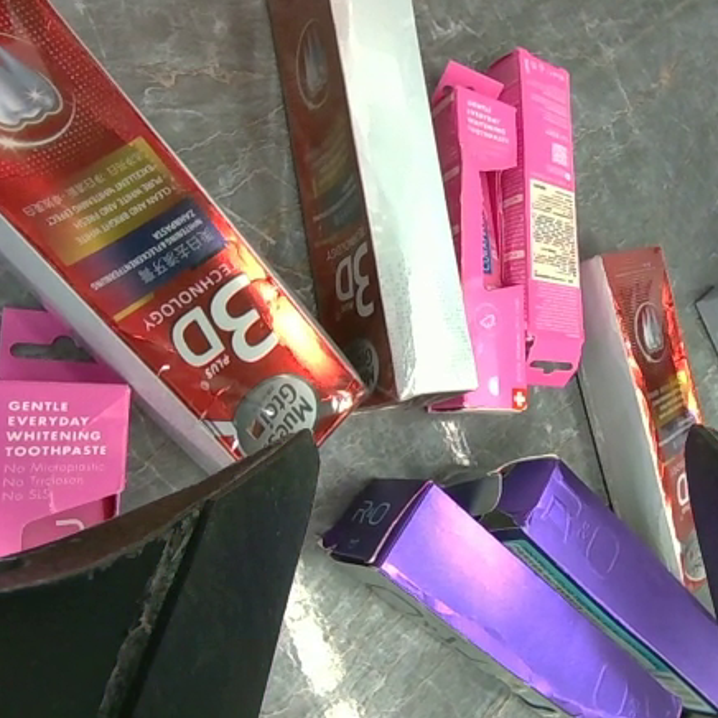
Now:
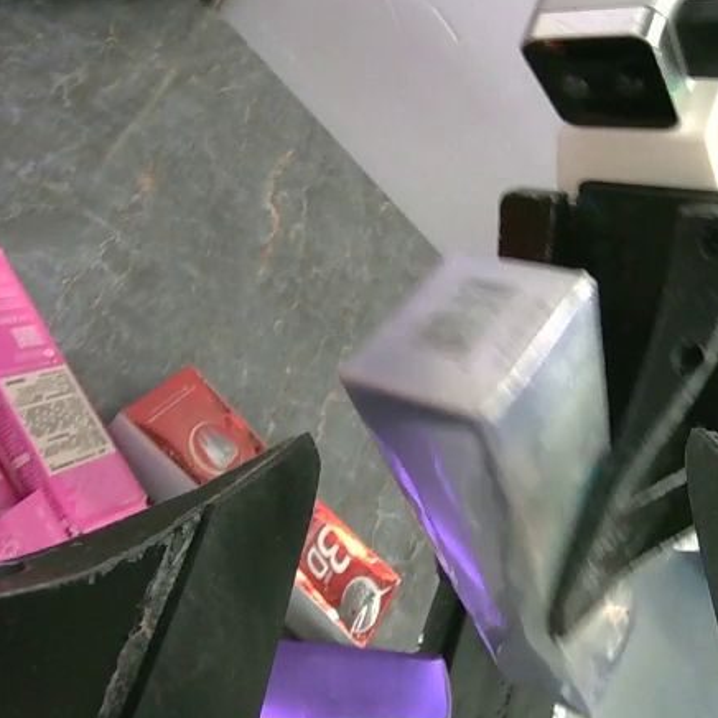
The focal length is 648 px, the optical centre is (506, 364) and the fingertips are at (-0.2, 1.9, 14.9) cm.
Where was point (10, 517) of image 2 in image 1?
[497, 295]
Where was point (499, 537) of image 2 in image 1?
out of view
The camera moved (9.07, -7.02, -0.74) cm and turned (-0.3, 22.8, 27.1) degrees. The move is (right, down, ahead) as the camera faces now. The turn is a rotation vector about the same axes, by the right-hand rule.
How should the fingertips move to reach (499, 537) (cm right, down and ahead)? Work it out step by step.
In image 1: out of view, so can't triangulate
Estimated depth ≈ 14.4 cm
Right of the camera = (x − centre x) × depth ÷ focal length = (499 − 506) × 14.4 ÷ 648 = -0.2 cm
Down from the camera = (y − centre y) × depth ÷ focal length = (537 − 364) × 14.4 ÷ 648 = 3.8 cm
Offset = (right, down, depth) − fingertips = (-0.2, 3.8, 14.4) − (-0.2, 1.9, 14.9) = (0.0, 1.9, -0.5) cm
Between the fingers? yes
